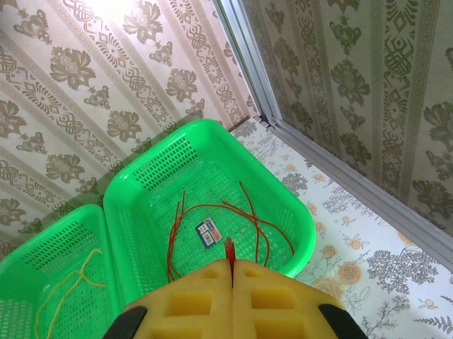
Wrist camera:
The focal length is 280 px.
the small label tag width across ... 3.4 cm.
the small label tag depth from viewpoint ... 48.9 cm.
